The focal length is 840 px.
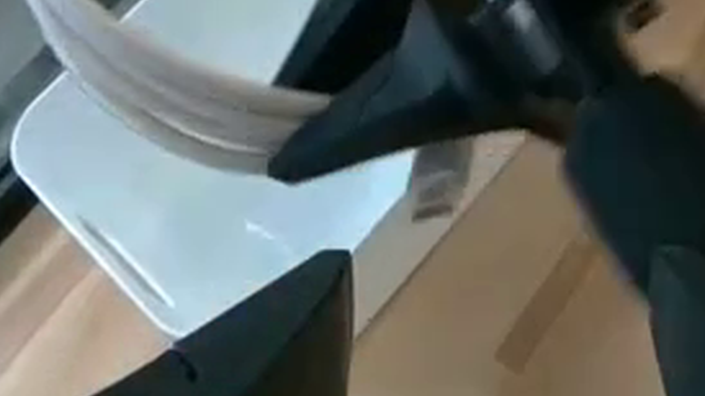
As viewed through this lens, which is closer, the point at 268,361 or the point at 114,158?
the point at 268,361

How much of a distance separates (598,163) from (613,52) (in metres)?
0.028

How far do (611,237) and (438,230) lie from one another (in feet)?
0.623

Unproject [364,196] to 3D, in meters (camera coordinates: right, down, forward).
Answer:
(0.006, -0.001, 0.349)

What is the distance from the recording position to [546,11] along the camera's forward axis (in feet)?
0.544

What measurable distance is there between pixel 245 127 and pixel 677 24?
216 millimetres

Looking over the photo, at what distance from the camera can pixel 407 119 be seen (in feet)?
0.639

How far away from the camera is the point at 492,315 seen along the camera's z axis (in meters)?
0.318

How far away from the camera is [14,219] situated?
0.413 metres

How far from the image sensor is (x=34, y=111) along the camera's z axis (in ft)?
1.085

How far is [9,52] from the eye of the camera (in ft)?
5.936

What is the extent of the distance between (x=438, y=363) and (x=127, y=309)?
142 mm

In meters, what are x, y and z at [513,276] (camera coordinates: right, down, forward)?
(0.063, 0.030, 0.321)

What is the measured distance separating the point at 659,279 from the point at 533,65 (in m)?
0.077

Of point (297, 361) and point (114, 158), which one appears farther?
point (114, 158)

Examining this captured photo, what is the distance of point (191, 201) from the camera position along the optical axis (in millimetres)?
378

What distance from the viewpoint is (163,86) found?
0.715 ft

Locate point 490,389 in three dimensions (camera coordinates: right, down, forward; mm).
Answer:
(51, 69, 306)

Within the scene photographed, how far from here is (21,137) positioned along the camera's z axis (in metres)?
0.325

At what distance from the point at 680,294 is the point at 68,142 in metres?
0.292

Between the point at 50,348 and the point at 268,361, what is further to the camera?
the point at 50,348
